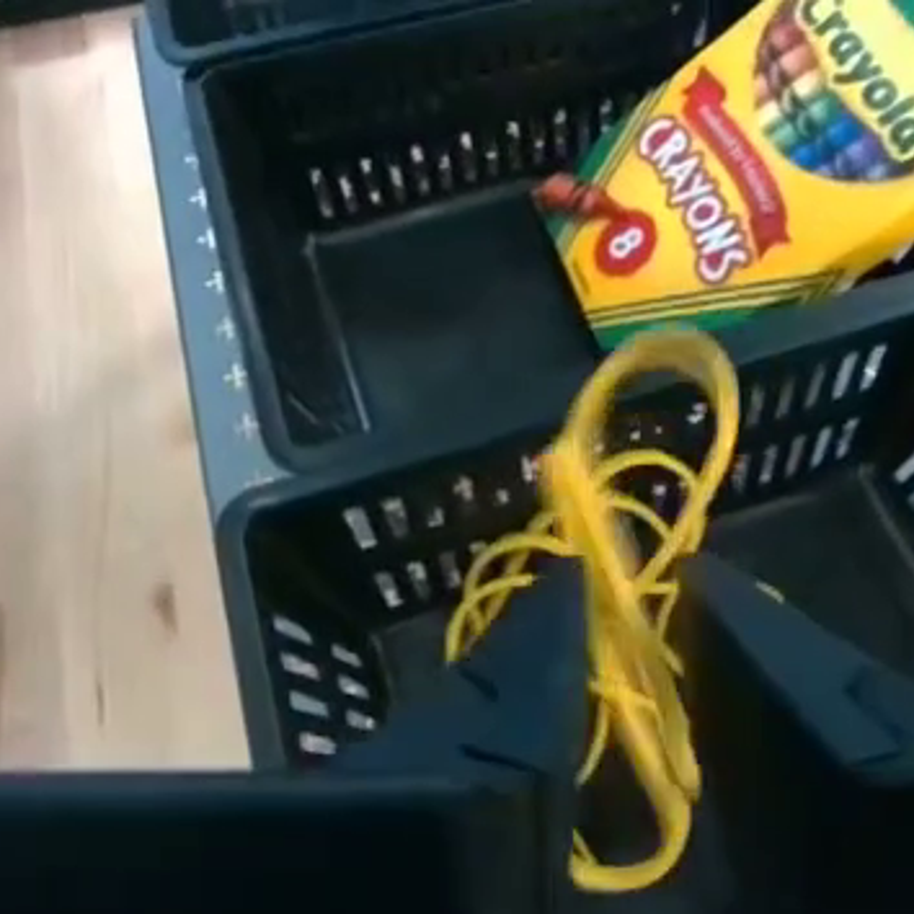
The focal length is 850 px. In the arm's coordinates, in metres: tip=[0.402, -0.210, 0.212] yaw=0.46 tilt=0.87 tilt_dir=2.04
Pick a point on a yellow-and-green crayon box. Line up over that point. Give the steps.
Yellow-and-green crayon box: pixel (850, 117)
Where the gripper would land: (606, 811)
Offset right in the image ≈ 0.051 m
Offset up in the image ≈ 0.118 m
Image right, in the arm's axes = (cos(yaw), sin(yaw)) = (cos(0.46), sin(0.46)) = (0.896, 0.444)
Image up, in the arm's axes = (-sin(yaw), cos(yaw)) = (-0.444, 0.896)
Move = offset right · image right + offset up · image up = 0.051 · (0.896, 0.444) + 0.118 · (-0.444, 0.896) = (-0.007, 0.128) m
Goal = tip + move = (0.402, -0.210) + (-0.007, 0.128) = (0.395, -0.082) m
Distance to move = √((-0.007)² + 0.128²) = 0.128 m
Lined up before the move (within 0.02 m)? 0.128 ≥ 0.02, so no
